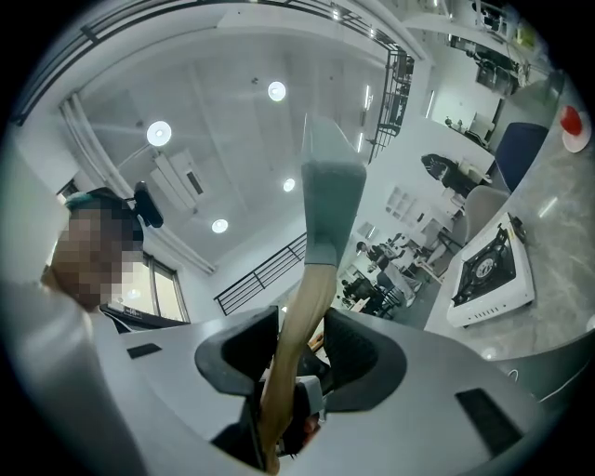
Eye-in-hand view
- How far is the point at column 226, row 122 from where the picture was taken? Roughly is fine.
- 2.7 m
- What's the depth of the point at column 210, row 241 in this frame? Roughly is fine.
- 4.2 m
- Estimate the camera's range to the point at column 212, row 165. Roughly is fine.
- 3.2 m
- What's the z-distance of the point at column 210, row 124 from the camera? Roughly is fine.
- 2.5 m
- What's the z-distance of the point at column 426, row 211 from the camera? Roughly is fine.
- 2.7 m
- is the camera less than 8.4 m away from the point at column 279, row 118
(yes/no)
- Yes
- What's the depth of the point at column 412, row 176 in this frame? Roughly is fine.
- 2.6 m
